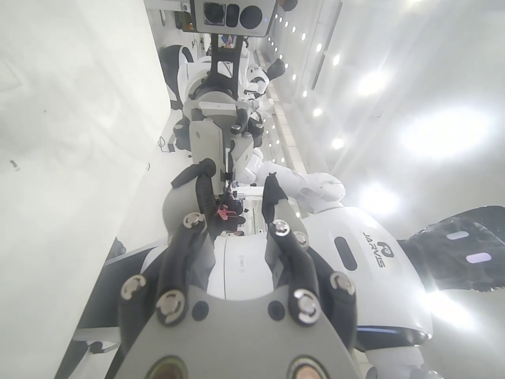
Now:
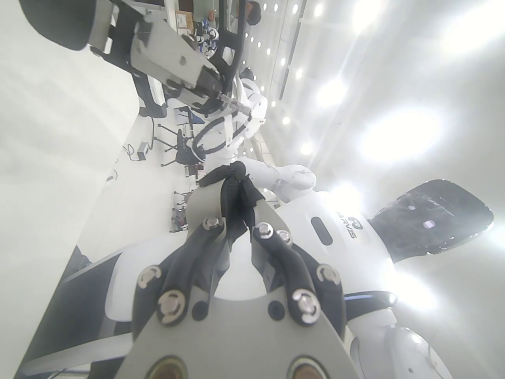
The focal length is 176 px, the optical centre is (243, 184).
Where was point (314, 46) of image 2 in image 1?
[356, 28]
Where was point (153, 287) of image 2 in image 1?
on the gripper
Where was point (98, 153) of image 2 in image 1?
[133, 161]
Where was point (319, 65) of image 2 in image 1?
[361, 50]
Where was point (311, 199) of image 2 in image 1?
[337, 215]
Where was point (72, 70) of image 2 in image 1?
[113, 87]
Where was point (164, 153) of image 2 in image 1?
hidden
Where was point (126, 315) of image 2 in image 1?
hidden
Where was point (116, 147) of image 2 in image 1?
[149, 153]
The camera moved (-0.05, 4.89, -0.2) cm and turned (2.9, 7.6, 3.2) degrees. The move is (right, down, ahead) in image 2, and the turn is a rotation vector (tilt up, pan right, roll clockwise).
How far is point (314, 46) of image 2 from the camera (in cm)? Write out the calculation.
Match in image 1: (356, 28)
Lens distortion: small
With the camera's turn undone = (356, 28) rotated by (-2.9, -7.6, -3.2) degrees = (314, 48)
Shift in y = 48 - 46 = 2 px, too small to triangulate
Depth ≈ 436.7 cm
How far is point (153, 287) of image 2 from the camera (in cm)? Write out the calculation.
Match in image 1: it moves with the camera, so can't triangulate
Depth ≈ 7.3 cm
